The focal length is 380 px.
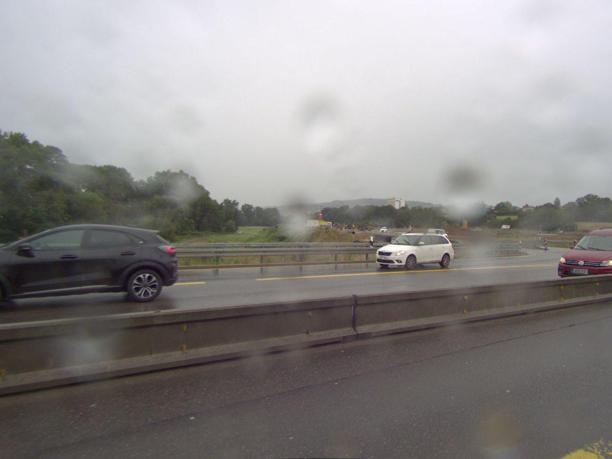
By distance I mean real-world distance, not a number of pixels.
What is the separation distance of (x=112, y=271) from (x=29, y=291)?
135cm

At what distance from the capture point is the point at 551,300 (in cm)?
745

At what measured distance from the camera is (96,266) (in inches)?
291

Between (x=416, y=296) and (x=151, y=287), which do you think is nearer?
(x=416, y=296)

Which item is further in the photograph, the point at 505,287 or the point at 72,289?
the point at 72,289

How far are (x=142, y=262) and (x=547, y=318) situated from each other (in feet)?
27.6

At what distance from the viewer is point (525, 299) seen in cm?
694

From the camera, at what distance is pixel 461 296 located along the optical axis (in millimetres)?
6157

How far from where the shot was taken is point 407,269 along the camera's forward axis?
615 inches

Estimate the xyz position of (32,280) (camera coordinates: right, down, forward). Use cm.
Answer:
(-481, 87, 688)

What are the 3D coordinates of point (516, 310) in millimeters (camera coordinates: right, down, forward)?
(3930, 1450, 6829)

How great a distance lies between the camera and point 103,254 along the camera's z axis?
24.4 ft

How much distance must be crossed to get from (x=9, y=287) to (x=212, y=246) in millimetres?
9036

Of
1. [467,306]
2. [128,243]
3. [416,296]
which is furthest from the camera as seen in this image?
[128,243]

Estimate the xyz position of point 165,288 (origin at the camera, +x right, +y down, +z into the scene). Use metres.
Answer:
(-2.91, 1.18, 7.99)

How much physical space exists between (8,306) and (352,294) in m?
6.03

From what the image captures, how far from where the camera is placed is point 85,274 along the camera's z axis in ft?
24.1

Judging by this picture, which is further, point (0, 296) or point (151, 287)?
point (151, 287)

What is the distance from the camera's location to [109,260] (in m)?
7.50

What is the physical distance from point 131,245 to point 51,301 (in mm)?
1657

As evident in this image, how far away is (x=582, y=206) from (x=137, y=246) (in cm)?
1299

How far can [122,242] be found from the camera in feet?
25.6

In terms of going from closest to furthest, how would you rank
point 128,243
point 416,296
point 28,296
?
point 416,296, point 28,296, point 128,243
